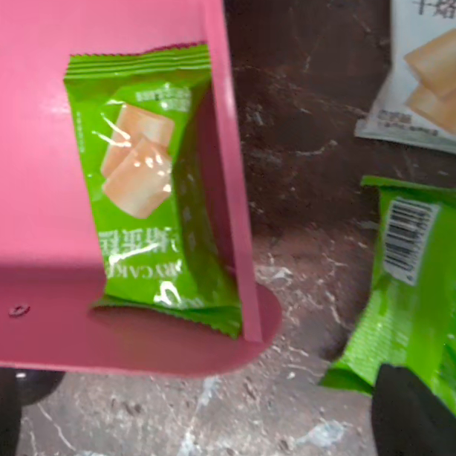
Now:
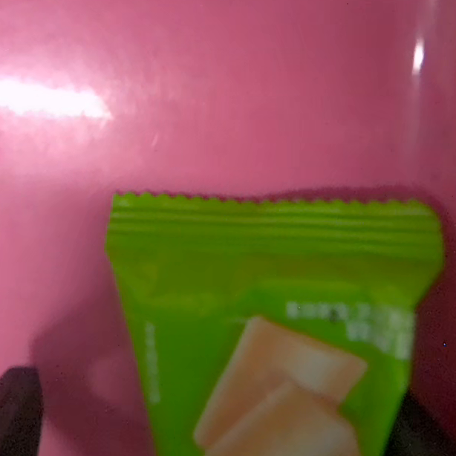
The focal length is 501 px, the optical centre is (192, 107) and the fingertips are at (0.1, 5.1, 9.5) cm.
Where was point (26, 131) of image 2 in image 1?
[29, 32]
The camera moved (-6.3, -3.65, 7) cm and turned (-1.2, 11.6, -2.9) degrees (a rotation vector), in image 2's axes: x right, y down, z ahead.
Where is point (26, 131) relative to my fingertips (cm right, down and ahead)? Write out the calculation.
Same point in image 1: (29, 32)
Lens distortion: small, but non-square pixels can throw off triangulation
Estimated depth ~ 8.6 cm
Right of the camera = (x - centre x) * depth / focal length = (26 - 192) * 8.6 / 501 = -2.8 cm
Down from the camera = (y - centre y) * depth / focal length = (131 - 107) * 8.6 / 501 = 0.4 cm
Offset = (right, down, depth) - fingertips = (-2.8, 0.4, 8.6) - (0.1, 5.1, 9.5) = (-2.9, -4.7, -0.9) cm
Between the fingers? no
